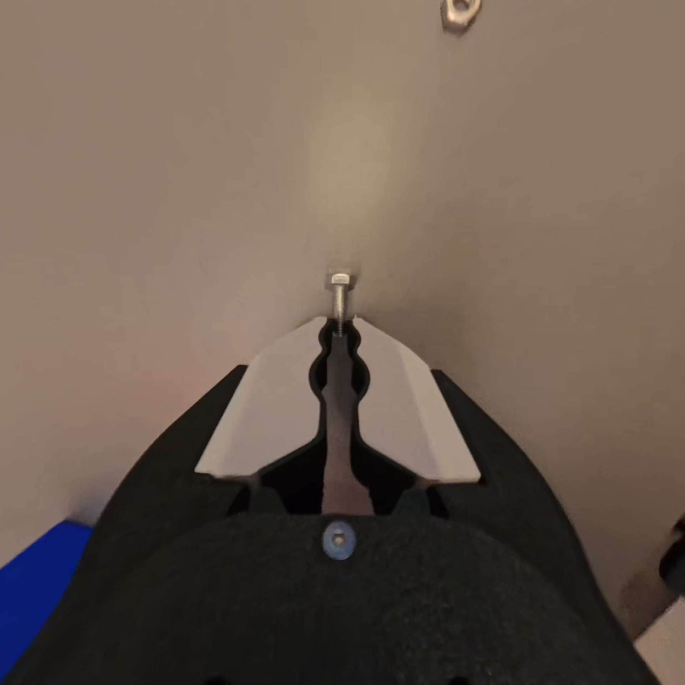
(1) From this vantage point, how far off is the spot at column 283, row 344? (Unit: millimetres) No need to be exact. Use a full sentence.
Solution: Along the camera's viewing axis, the spot at column 283, row 344 is 105 mm out.
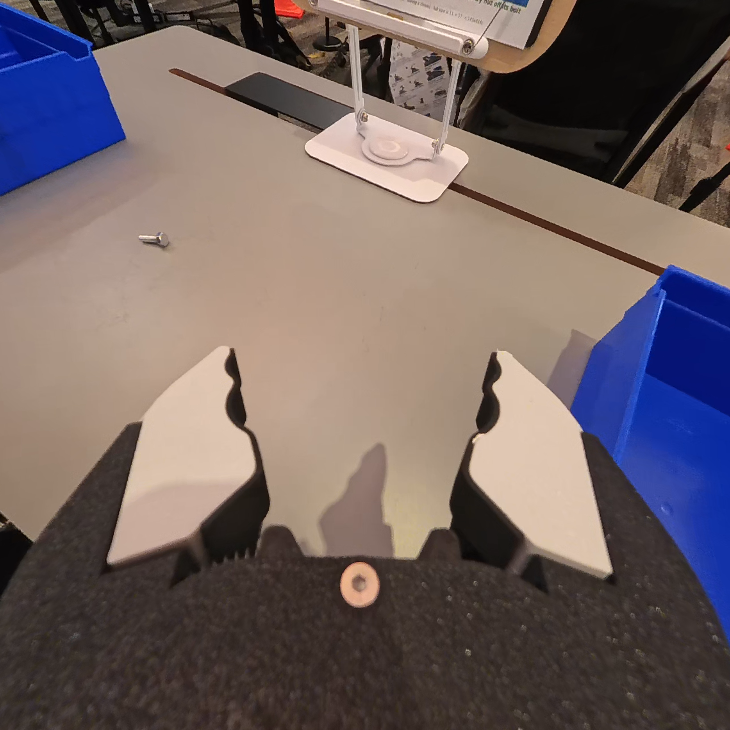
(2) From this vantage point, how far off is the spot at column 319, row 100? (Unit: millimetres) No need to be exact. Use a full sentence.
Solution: Along the camera's viewing axis, the spot at column 319, row 100 is 571 mm out.
